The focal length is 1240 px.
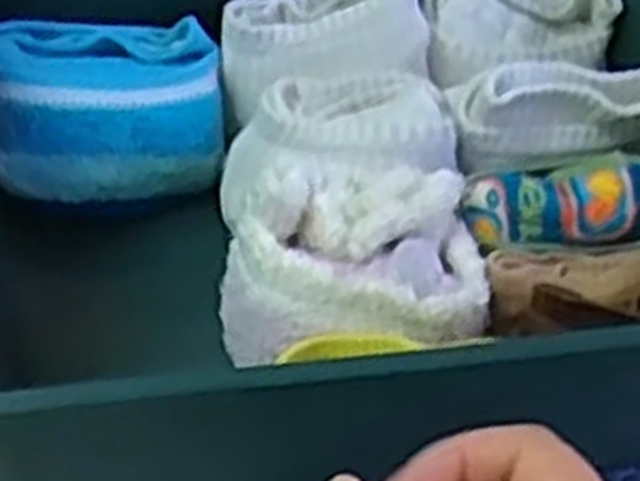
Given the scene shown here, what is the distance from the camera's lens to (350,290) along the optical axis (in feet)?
1.47

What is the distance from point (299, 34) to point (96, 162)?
102 mm

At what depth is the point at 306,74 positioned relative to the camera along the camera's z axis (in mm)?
532

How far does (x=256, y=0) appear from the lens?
545mm

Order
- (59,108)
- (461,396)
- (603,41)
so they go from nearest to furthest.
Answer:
(461,396), (59,108), (603,41)

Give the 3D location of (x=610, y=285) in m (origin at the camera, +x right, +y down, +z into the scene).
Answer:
(0.111, 0.017, 0.474)

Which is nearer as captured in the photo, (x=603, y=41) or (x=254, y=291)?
(x=254, y=291)

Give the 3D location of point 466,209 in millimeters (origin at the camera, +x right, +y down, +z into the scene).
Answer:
(57, -12, 483)

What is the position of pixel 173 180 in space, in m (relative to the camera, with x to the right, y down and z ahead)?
(-0.063, -0.026, 0.536)

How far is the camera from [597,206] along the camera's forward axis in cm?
47.1

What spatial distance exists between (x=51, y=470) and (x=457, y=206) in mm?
183

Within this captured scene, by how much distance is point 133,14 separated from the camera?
0.54 m

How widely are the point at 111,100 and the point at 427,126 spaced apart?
13.1 cm

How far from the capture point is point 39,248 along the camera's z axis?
55.2 centimetres

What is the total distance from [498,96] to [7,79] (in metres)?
0.20

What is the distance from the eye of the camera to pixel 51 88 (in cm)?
51.3

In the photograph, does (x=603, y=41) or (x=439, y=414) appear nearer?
(x=439, y=414)

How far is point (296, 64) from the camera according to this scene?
533mm

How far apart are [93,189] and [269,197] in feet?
0.35

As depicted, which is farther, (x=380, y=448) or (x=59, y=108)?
(x=59, y=108)

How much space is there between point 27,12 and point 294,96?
0.382 feet

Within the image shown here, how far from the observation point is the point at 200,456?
17.70 inches

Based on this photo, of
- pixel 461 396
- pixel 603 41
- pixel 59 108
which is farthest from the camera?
pixel 603 41
